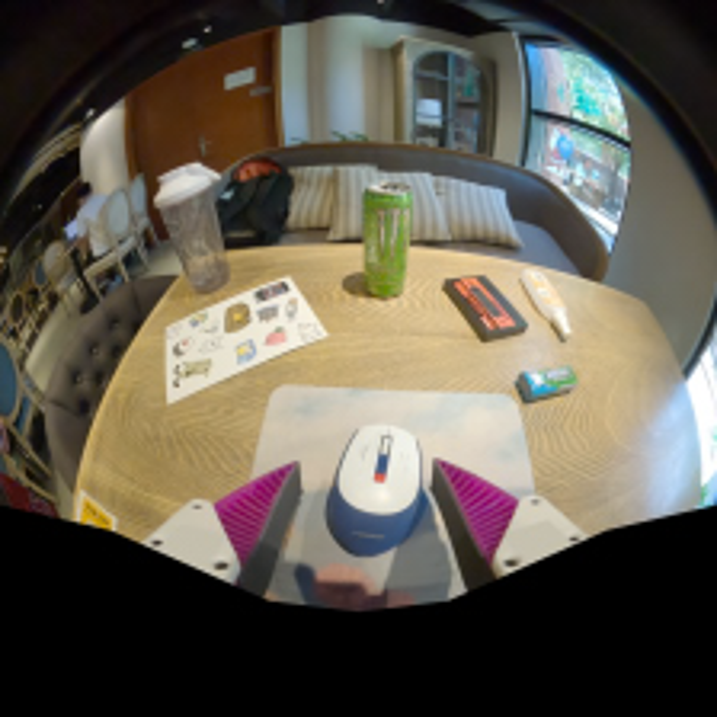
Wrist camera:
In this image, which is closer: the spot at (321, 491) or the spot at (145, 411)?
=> the spot at (321, 491)
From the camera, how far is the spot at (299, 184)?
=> 1123 millimetres
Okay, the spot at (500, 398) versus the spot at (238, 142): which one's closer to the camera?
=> the spot at (500, 398)
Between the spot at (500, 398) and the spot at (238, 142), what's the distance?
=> 3197 millimetres
